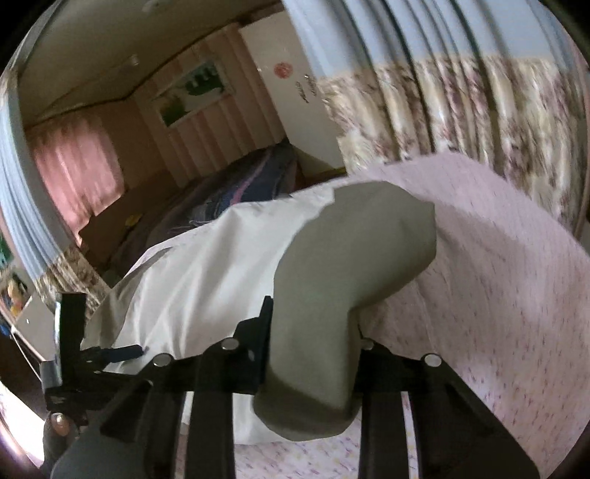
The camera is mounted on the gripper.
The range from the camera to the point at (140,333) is 0.26 m.
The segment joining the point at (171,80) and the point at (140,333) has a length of 3.78 m.
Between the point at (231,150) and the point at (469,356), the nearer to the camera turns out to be the point at (469,356).
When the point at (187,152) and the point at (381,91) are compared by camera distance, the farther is the point at (187,152).
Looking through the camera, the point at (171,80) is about 2.47 m away.
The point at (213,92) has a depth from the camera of 2.63 m.
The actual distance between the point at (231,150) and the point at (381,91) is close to 3.17 m.
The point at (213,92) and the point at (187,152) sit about 1.07 m from each other.
